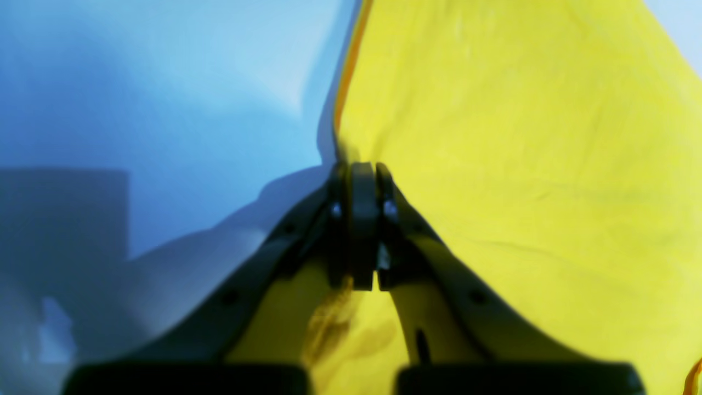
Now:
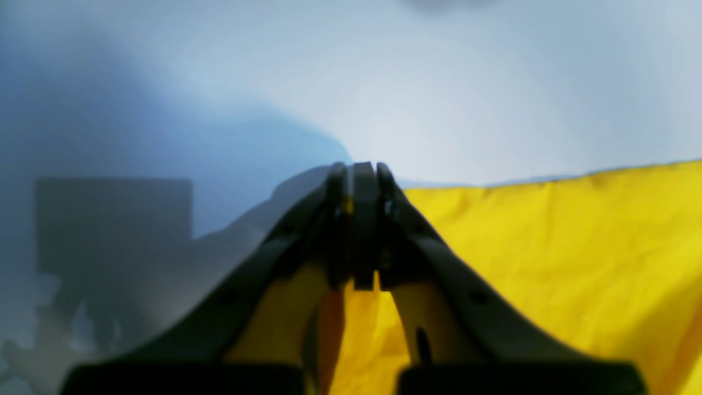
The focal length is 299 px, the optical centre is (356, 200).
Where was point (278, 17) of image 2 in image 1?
out of view
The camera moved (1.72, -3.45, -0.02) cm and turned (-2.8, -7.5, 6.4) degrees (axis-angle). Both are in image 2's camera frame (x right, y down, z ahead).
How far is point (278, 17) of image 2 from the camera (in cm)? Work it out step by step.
Match in image 1: out of view, so can't triangulate
Estimated depth ≈ 11.1 cm
